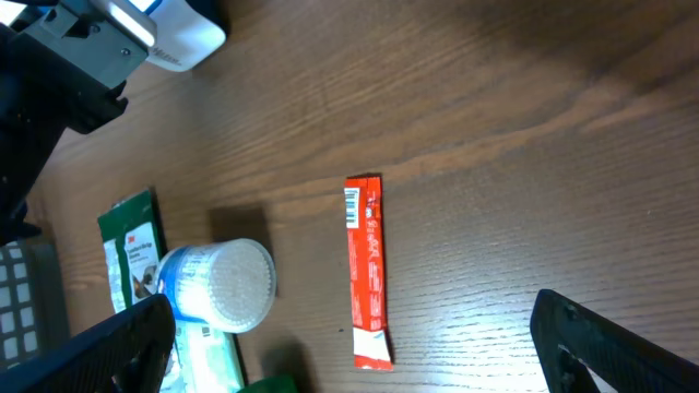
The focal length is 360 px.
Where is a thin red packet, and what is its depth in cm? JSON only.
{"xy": [363, 189], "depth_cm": 28.8}
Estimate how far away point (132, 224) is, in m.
0.446
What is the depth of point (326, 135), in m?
0.310
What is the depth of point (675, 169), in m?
0.196
